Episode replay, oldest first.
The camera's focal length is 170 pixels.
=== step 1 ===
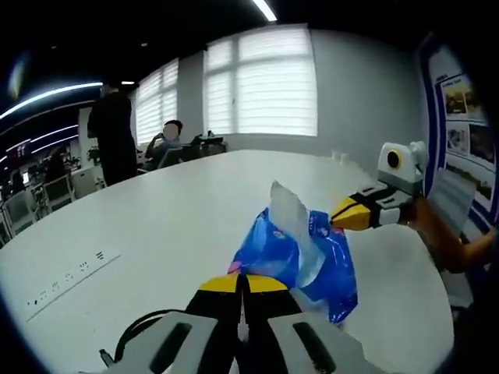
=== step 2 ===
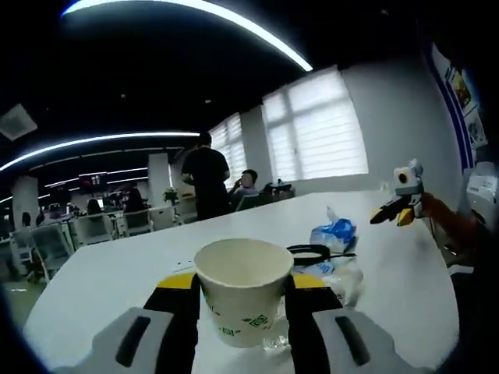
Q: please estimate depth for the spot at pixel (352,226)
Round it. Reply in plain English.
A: The spot at pixel (352,226) lies at roughly 0.4 m from the camera.
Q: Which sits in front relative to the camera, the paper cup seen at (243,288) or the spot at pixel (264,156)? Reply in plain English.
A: Of the paper cup seen at (243,288) and the spot at pixel (264,156), the shallower in depth is the paper cup seen at (243,288).
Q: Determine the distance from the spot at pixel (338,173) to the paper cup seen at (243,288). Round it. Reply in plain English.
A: The estimated distance from the paper cup seen at (243,288) to the spot at pixel (338,173) is 2.4 m.
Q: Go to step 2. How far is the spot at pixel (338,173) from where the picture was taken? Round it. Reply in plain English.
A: Seen from the camera, the spot at pixel (338,173) lies at a depth of 2.1 m.
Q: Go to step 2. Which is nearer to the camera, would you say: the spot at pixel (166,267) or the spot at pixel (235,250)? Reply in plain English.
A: Comparing the spot at pixel (166,267) and the spot at pixel (235,250), the smaller distance from the camera belongs to the spot at pixel (235,250).
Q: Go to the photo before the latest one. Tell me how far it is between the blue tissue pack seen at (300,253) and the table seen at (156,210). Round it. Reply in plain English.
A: The blue tissue pack seen at (300,253) and the table seen at (156,210) sit about 0.4 m from each other.
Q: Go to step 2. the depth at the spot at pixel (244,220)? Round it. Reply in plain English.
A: The estimated depth of the spot at pixel (244,220) from the camera is 0.9 m.
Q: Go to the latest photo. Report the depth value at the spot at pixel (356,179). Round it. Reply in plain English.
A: The distance between the lens and the spot at pixel (356,179) is 1.9 m.
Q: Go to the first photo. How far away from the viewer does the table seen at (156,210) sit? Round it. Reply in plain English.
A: The estimated depth of the table seen at (156,210) from the camera is 0.4 m.
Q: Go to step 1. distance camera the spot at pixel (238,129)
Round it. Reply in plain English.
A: The camera is separated from the spot at pixel (238,129) by 2.2 m.
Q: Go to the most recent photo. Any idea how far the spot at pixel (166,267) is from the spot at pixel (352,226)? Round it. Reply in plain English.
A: The segment joining the spot at pixel (166,267) and the spot at pixel (352,226) has a length of 0.5 m.
